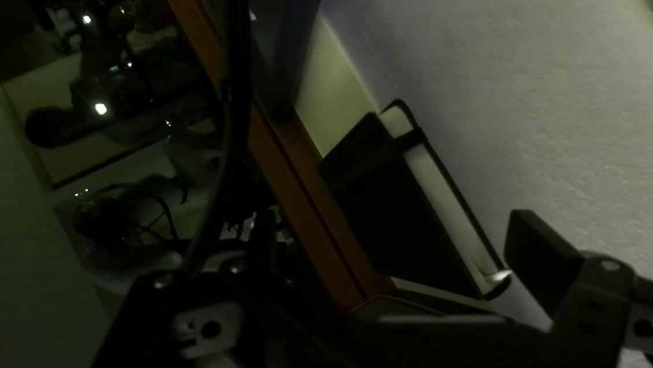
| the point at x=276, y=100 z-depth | 322 mm |
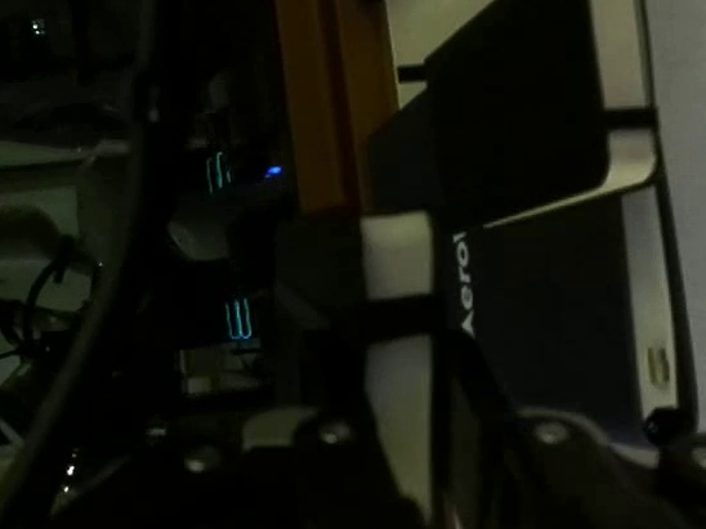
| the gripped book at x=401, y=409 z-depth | 163 mm |
